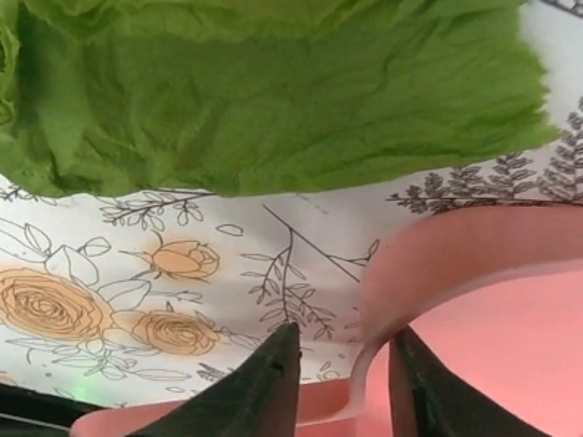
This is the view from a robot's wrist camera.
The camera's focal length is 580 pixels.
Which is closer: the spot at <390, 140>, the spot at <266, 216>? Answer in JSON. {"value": "spot at <390, 140>"}
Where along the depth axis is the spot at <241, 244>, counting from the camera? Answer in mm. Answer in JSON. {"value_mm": 161}
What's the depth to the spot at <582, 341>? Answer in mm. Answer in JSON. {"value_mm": 175}
